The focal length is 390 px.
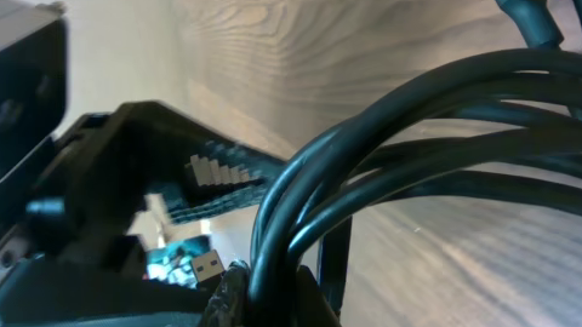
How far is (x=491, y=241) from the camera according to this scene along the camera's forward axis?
17.7cm

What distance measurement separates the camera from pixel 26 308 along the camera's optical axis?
0.335 ft

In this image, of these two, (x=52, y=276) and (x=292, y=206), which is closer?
(x=292, y=206)

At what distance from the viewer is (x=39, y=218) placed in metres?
0.133

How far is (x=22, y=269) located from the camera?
10.9cm

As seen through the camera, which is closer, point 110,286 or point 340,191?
point 340,191

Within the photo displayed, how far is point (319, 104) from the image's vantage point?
0.959ft

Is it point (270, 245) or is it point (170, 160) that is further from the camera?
point (170, 160)

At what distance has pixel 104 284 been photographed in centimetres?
11.1

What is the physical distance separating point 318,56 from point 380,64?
0.071 meters

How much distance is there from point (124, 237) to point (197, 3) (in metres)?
0.479

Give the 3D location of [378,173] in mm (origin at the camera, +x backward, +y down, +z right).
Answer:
(-67, 2, 15)

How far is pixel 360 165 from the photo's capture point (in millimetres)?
73

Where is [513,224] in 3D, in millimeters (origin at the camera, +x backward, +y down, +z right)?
(-165, 25, 92)

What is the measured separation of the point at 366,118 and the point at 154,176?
14.3cm

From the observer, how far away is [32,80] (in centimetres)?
11.4

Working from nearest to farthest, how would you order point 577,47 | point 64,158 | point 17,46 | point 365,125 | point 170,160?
point 365,125 < point 17,46 < point 577,47 < point 64,158 < point 170,160

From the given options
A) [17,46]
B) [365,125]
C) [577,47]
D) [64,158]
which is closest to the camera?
[365,125]

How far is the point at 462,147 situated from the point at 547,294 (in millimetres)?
130

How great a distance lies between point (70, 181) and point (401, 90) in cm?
12.2

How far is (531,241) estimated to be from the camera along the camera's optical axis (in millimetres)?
159

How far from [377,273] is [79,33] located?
27.60 inches

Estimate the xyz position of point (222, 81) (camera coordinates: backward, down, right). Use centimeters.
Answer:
(-52.7, -11.1, -9.3)
